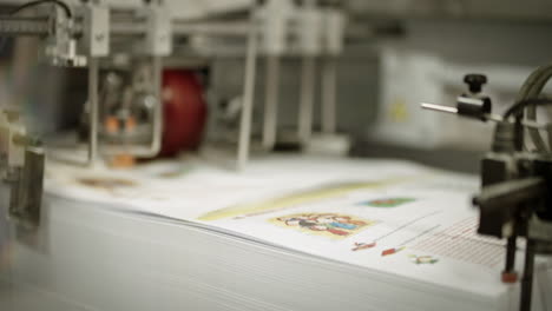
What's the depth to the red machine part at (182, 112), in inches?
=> Close to 55.2 inches.
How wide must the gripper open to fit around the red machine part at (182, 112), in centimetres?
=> That'd be about 6.0 centimetres.
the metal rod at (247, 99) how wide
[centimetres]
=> About 1.2 centimetres.
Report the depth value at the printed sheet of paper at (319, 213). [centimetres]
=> Close to 101.1 centimetres.
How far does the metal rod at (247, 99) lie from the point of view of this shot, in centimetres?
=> Close to 130.3 centimetres.
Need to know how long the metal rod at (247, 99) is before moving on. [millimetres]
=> Estimated 204 millimetres.
